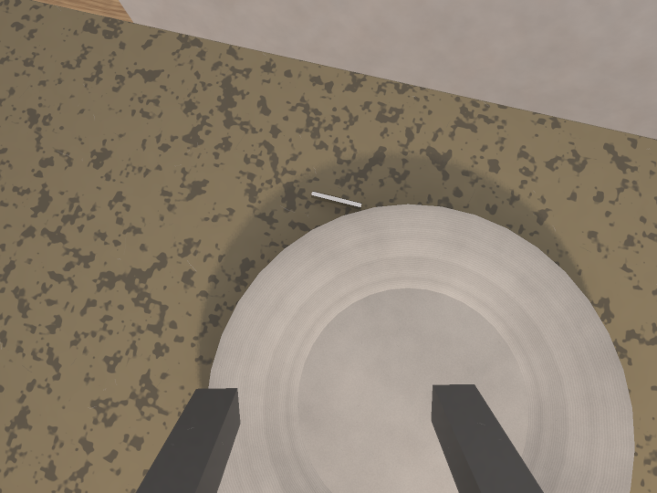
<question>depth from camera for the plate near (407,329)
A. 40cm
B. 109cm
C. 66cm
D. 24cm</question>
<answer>D.</answer>
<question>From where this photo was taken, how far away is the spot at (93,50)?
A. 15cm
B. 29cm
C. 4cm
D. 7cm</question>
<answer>B.</answer>
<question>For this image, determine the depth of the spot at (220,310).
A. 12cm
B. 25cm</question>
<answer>B.</answer>
